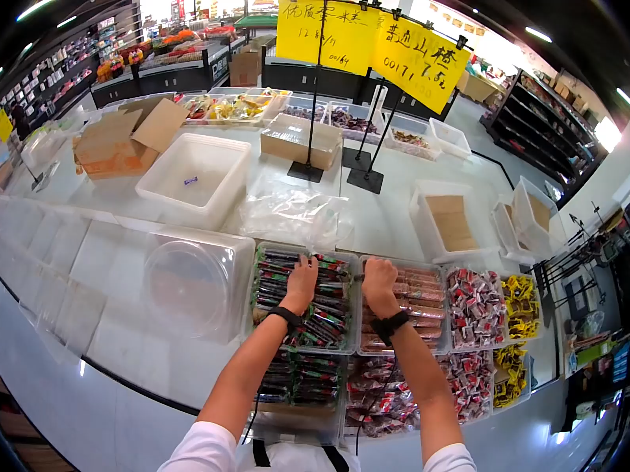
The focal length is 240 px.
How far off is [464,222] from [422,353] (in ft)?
2.29

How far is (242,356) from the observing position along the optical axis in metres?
0.33

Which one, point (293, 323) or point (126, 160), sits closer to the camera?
point (293, 323)

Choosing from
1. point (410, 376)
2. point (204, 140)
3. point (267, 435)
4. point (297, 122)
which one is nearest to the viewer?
point (410, 376)

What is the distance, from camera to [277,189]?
0.82 metres

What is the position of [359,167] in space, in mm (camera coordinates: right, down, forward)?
(186, -287, 976)

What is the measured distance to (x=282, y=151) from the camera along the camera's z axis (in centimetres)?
91.1

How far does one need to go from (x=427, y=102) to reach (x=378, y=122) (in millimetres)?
817

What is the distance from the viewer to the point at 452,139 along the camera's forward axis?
1.40 metres

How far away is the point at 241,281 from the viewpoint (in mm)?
598

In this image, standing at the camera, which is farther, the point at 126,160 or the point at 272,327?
the point at 126,160

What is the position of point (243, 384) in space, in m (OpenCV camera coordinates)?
(-0.105, 0.216, 0.292)

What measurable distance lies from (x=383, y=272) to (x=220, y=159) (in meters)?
0.73

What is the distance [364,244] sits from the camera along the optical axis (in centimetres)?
78.5

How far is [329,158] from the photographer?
905mm

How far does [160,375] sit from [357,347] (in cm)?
64.7

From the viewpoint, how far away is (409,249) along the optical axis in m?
0.80

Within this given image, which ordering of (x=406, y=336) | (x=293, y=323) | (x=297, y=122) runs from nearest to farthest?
(x=406, y=336) → (x=293, y=323) → (x=297, y=122)

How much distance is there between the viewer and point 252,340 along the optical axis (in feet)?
1.22

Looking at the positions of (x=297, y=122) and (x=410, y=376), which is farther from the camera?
(x=297, y=122)

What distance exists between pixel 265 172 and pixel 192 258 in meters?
0.49

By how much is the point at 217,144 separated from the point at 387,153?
77.1 cm

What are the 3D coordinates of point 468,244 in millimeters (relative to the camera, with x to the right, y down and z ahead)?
(612, 32, 826)
